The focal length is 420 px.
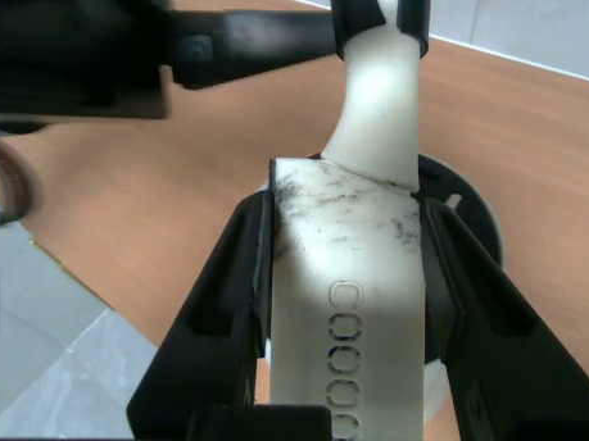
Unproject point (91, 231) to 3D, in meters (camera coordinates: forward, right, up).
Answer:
(0.532, -0.251, -0.014)

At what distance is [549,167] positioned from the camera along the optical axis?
18.71 inches

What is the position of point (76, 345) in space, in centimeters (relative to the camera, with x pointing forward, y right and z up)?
(127.9, -65.0, -37.5)

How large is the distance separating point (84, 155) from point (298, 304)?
60.8 centimetres

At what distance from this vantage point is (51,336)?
4.071 ft

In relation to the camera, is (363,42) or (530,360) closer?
(530,360)

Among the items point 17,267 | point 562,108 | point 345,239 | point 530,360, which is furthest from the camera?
point 17,267

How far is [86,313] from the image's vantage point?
1.293m

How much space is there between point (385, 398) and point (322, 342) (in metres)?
0.023

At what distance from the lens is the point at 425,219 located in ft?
0.367

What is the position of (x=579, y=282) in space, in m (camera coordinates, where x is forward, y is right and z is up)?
(0.392, 0.276, -0.061)

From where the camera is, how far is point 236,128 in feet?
1.985

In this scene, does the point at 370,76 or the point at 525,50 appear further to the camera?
the point at 525,50

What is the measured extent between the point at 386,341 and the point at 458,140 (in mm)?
469

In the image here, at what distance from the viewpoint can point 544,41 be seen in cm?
54.1

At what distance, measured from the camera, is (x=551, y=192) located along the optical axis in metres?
0.455

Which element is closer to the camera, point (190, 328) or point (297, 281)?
point (190, 328)

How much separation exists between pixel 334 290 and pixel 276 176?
0.035m

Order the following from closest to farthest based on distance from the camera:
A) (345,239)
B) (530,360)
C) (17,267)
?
(530,360) → (345,239) → (17,267)

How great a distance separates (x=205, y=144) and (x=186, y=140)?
32 millimetres

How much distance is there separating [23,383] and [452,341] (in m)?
1.470

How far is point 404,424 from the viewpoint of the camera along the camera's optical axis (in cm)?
11.2

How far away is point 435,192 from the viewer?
0.238m
